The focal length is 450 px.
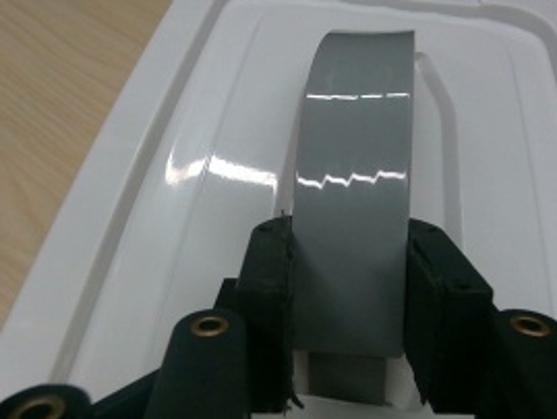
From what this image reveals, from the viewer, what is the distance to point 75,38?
376 millimetres

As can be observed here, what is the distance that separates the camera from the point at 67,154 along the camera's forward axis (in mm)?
310

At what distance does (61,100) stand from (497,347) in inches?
13.63

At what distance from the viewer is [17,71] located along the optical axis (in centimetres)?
35.4

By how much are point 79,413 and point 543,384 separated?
61 mm

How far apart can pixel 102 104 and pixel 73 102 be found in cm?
2.2

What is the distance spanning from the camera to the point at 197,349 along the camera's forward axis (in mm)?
65

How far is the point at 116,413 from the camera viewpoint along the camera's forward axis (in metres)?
0.064

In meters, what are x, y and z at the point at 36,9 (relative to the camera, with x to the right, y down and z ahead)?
(-0.203, -0.168, 0.395)

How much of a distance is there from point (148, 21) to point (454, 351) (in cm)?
38.8

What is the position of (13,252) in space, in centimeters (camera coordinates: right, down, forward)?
(-15.6, 2.5, 27.3)

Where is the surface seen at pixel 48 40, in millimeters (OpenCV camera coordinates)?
(-183, -135, 373)

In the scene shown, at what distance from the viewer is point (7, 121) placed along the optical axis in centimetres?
32.8

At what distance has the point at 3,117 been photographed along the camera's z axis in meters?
0.330

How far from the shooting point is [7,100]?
33.8cm

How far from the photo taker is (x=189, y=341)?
0.067 m
